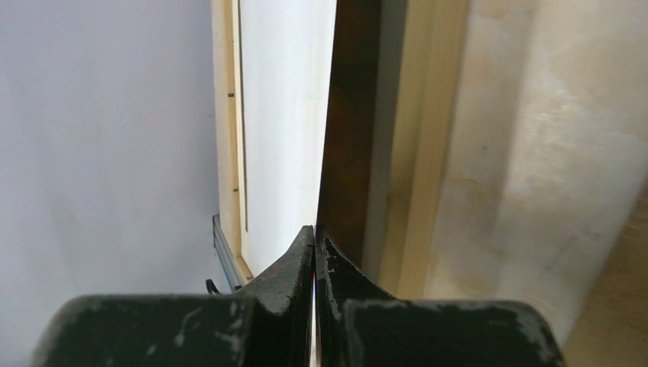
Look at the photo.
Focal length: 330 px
From the look of it, the point at (522, 259) is one hundred ten millimetres from the camera.
From the look of it, the point at (591, 53) is eighty-six millimetres from the camera.
From the look of it, the point at (217, 215) is six hundred ninety-two millimetres from the camera.
From the look of it, the point at (239, 218) is four hundred sixty-three millimetres from the camera.
From the look of it, the point at (215, 95) is five hundred thirty-seven millimetres from the camera.
